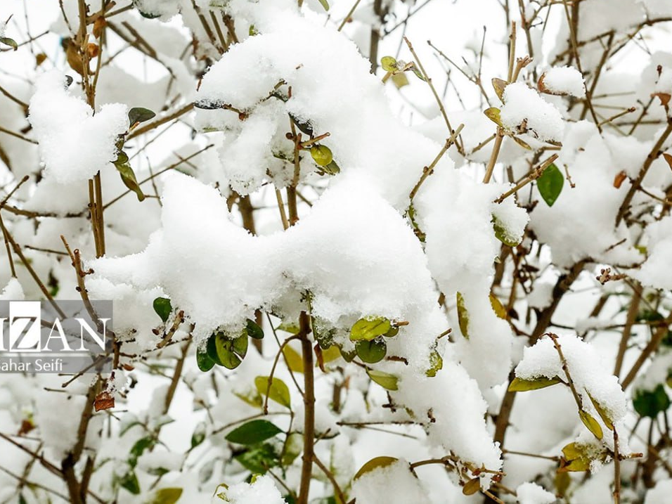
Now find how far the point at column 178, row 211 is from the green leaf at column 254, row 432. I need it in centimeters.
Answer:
24.5 centimeters
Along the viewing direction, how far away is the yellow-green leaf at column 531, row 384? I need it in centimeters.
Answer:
48.7 centimeters
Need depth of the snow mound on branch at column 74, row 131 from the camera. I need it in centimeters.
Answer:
47.7 centimeters
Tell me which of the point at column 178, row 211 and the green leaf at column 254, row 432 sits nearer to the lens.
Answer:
the point at column 178, row 211
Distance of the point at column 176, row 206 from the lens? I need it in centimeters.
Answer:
44.6 centimeters
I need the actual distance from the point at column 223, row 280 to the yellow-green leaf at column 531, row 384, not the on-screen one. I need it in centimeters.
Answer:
19.8 centimeters
